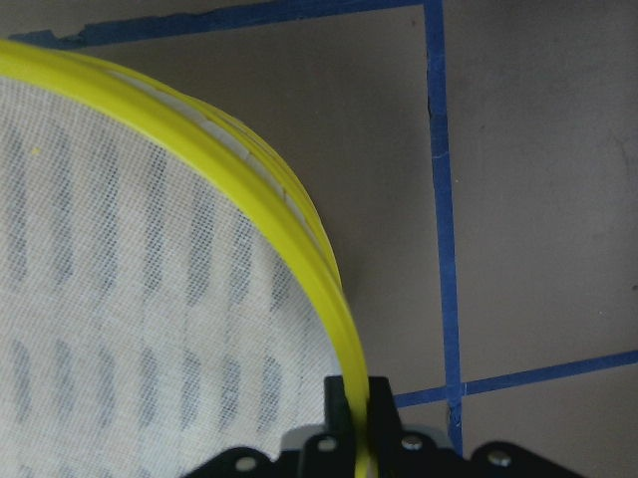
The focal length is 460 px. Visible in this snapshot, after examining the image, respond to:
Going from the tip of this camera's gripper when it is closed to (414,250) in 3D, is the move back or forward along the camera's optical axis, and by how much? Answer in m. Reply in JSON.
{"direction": "forward", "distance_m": 0.111}

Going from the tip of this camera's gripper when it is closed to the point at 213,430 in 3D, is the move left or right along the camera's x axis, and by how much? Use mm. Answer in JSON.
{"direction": "left", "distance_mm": 51}

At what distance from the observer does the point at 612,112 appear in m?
0.26

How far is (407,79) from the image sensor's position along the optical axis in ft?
0.80

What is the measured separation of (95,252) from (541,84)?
23.7cm

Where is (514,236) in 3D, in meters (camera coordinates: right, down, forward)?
(0.115, -0.002, 0.276)

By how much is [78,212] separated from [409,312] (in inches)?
7.63

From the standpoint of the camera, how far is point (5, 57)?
0.331 feet

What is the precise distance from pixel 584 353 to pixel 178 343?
0.27 m

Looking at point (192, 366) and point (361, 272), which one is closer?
point (192, 366)

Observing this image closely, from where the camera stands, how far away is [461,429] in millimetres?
309

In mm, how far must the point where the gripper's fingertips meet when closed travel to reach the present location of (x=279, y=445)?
32

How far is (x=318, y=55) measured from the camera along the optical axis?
0.777 feet

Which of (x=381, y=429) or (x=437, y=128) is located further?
(x=437, y=128)

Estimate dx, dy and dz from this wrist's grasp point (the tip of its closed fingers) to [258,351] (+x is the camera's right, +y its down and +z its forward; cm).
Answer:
(-3.4, -1.8, 0.3)

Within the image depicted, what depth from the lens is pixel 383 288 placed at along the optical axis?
10.85 inches

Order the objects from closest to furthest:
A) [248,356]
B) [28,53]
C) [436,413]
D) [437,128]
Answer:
[28,53]
[248,356]
[437,128]
[436,413]

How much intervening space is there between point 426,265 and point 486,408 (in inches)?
4.44

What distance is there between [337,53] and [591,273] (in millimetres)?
205

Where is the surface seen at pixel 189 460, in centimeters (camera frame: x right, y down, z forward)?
(-4.8, 8.2, 17.1)

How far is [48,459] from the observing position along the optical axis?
0.17m

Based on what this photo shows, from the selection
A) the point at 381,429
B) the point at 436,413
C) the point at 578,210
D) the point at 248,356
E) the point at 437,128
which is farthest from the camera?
the point at 436,413

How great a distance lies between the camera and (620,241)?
285mm

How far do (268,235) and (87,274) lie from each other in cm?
7.9

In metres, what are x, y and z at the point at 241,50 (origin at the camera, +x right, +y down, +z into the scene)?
(-0.040, -0.095, 0.232)

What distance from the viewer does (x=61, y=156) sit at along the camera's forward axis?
5.66 inches

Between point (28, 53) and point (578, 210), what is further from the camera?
point (578, 210)
